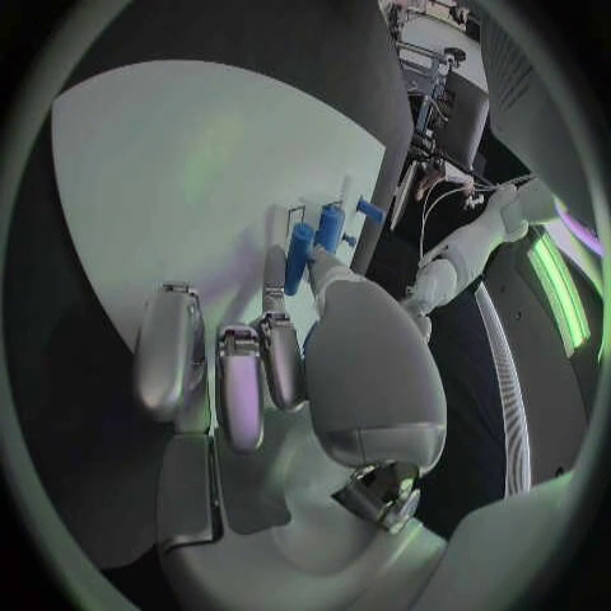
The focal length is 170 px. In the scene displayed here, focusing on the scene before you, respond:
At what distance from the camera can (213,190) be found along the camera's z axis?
7.6 centimetres

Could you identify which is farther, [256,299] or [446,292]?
[446,292]

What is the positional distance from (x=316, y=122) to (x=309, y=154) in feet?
0.075

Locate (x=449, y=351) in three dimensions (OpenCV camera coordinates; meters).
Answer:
(1.292, 0.331, 1.134)

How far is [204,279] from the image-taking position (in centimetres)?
9.5

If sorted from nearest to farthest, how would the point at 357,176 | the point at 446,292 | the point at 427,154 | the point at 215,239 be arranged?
the point at 215,239, the point at 357,176, the point at 446,292, the point at 427,154

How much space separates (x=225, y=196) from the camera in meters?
0.084

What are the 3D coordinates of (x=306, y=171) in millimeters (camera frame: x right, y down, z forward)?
(4, -89, 125)

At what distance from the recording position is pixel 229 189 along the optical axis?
83mm

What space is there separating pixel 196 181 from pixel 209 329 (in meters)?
0.081

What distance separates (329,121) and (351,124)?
0.169 ft

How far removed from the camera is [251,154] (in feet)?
0.271

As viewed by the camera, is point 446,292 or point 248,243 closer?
point 248,243

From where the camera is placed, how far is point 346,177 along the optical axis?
18.3cm

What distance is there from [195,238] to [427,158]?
91.5 centimetres

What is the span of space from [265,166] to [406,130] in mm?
544

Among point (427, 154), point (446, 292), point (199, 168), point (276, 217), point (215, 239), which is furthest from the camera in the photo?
point (427, 154)

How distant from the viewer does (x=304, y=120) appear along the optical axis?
0.098 meters

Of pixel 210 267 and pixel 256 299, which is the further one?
pixel 256 299

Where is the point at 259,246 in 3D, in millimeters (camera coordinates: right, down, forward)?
(-32, -35, 123)

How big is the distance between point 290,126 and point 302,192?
0.048 meters

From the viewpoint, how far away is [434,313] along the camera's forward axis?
1.371m

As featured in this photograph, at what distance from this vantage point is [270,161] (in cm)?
9.5
